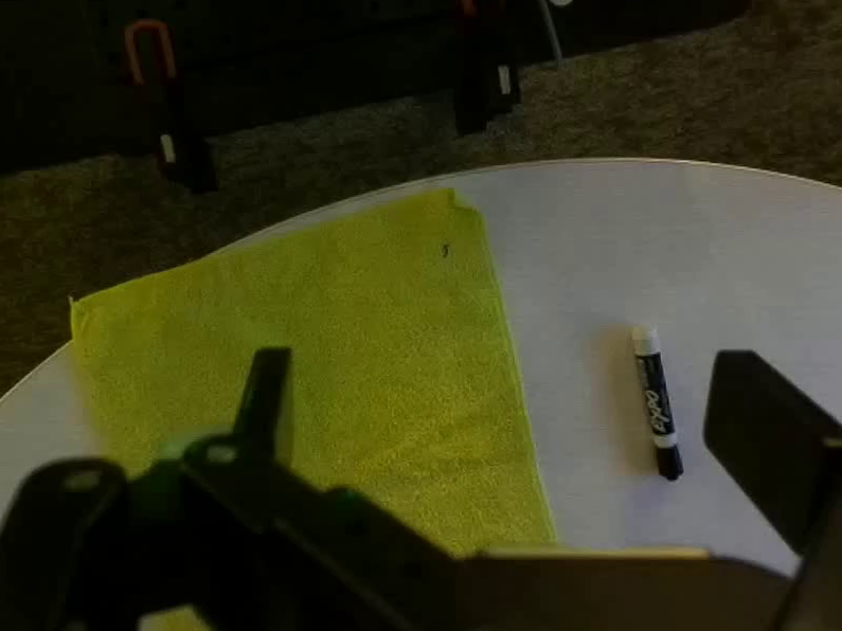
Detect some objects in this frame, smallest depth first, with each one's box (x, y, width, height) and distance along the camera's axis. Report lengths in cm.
black and orange clamp: [125, 19, 92, 175], 52.1 cm
black dry erase marker: [631, 327, 52, 154], 58.8 cm
yellow cloth: [72, 190, 481, 364], 58.8 cm

